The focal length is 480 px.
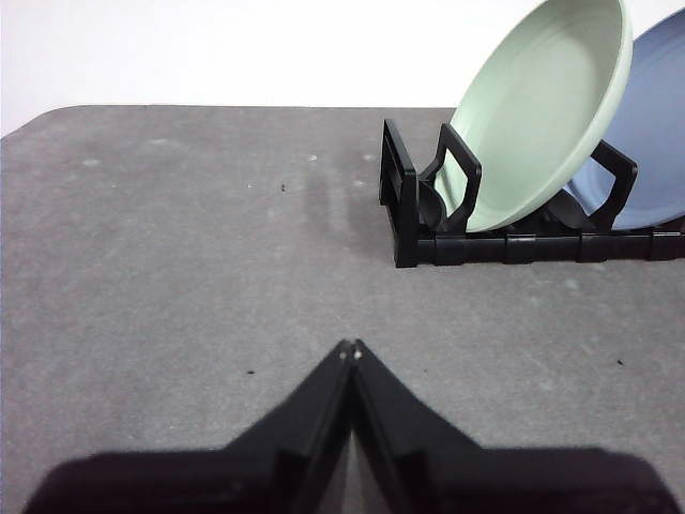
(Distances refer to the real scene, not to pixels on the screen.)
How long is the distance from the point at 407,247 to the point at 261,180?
0.649ft

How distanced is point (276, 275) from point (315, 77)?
433mm

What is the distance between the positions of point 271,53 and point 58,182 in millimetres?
337

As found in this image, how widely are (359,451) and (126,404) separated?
0.190m

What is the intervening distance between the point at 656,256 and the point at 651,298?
5.7cm

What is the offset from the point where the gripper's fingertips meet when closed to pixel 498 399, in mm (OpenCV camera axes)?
(80, 50, 132)

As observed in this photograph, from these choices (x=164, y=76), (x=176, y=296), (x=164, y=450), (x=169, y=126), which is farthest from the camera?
(x=164, y=76)

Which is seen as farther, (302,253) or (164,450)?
(302,253)

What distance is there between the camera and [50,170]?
1.635 feet

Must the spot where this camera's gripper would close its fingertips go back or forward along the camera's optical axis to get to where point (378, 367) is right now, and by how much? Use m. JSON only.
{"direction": "back", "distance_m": 0.023}

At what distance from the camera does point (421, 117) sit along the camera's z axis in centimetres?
67.3

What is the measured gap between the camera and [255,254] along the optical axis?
1.238ft

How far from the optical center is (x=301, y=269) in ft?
1.188

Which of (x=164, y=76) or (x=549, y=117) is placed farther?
(x=164, y=76)

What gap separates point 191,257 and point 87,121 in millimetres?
383

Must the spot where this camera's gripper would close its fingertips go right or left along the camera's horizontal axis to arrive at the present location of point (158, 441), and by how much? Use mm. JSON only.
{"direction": "left", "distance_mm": 93}

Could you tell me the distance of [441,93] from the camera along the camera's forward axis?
71.5 centimetres

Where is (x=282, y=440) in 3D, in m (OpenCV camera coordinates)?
(-0.011, 0.030, 0.080)

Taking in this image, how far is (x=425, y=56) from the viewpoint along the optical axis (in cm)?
68.5

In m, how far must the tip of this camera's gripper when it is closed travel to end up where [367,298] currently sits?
0.203

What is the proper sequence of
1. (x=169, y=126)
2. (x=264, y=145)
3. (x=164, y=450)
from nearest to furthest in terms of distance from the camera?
(x=164, y=450) < (x=264, y=145) < (x=169, y=126)

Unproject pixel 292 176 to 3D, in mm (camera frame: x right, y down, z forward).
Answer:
(-60, -85, 503)

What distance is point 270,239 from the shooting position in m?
0.397

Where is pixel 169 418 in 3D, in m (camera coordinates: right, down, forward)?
(-0.092, 0.082, 0.249)

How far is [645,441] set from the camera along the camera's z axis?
24.3cm

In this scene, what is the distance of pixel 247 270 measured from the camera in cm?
35.9
